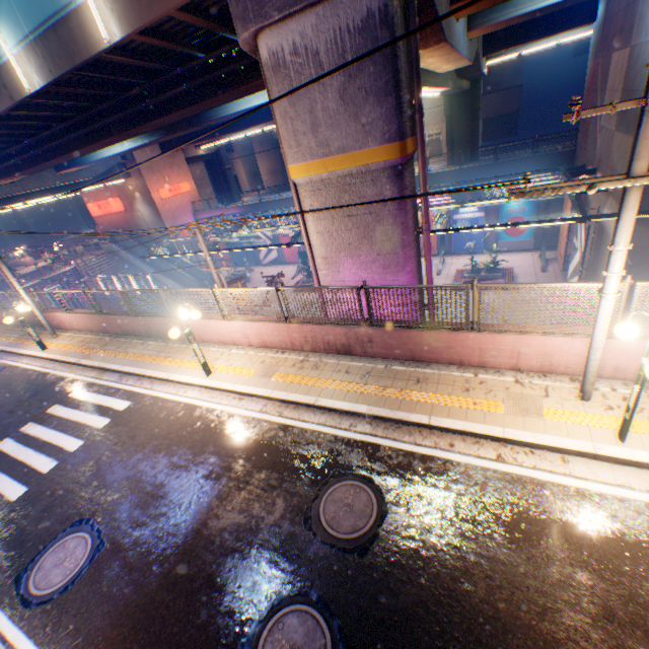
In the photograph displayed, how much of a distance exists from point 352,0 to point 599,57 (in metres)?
19.5

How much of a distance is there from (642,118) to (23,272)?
48.8 meters

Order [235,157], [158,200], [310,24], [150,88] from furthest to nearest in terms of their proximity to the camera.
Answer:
[235,157] → [158,200] → [150,88] → [310,24]

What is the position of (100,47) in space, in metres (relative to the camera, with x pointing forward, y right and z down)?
(10.05, -6.92, -8.59)

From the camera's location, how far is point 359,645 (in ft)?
14.0

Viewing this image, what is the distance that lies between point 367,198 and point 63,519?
33.5ft

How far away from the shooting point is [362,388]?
8.15m

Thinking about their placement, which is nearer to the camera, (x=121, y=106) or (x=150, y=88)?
(x=150, y=88)

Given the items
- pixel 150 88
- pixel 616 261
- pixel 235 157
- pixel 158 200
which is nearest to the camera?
pixel 616 261

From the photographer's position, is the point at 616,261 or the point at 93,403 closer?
the point at 616,261

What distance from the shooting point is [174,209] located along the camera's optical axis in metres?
37.4

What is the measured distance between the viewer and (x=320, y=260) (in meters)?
10.1

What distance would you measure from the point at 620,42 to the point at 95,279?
136 feet

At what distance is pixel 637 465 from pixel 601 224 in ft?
49.6

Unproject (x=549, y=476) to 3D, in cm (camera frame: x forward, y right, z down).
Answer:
(559, 387, 261)

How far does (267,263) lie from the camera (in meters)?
38.7

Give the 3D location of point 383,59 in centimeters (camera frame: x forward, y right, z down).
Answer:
(676, 124, -552)

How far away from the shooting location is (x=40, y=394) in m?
12.0

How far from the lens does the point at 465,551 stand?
4.92 meters

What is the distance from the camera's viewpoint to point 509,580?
4.51 m

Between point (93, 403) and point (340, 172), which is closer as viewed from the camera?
point (340, 172)

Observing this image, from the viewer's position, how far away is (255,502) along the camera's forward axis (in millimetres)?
6371

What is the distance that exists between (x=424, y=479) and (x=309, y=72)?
9.01 metres
